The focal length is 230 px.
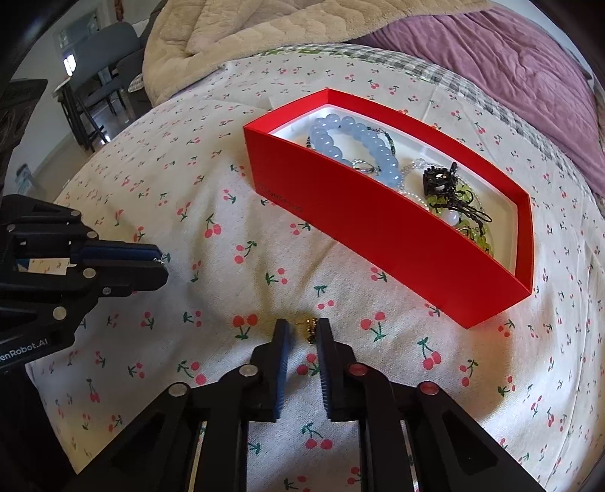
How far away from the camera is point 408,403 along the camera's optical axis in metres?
0.064

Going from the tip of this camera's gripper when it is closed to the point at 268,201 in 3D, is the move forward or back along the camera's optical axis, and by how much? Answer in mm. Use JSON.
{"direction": "forward", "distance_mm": 32}

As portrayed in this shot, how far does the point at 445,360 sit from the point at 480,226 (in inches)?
3.08

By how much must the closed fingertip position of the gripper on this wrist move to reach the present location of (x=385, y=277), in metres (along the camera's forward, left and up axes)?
(0.002, -0.047, 0.030)

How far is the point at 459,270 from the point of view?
0.300ft

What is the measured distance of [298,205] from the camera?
0.471ft

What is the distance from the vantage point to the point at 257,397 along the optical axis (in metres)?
0.068

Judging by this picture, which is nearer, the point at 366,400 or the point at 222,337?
the point at 366,400

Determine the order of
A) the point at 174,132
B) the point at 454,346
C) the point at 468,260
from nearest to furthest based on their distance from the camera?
the point at 468,260
the point at 454,346
the point at 174,132

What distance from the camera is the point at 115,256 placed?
0.099 meters

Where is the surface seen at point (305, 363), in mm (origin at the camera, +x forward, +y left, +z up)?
(112, -1, -50)

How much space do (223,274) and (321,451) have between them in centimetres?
11.4

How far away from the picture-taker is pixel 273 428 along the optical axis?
0.096 m

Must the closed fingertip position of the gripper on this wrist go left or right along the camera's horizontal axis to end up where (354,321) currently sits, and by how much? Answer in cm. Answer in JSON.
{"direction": "right", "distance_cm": 2.6}

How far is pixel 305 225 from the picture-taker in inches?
5.92

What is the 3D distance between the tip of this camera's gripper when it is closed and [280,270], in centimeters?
3.8

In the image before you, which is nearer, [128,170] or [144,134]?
[128,170]

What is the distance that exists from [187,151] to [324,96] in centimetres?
14.1

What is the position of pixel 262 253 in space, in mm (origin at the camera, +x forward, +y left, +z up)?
(141, 25, 8)

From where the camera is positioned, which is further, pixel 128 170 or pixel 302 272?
pixel 128 170

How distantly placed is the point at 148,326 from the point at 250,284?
7.3 cm

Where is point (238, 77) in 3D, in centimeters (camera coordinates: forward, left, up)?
(31.6, 12.0, 35.3)

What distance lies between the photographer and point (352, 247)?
0.138 metres

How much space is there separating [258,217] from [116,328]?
0.127m

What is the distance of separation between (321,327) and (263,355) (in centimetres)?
3.2

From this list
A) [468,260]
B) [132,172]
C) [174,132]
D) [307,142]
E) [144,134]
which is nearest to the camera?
[468,260]

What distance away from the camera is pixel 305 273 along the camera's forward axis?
133 mm
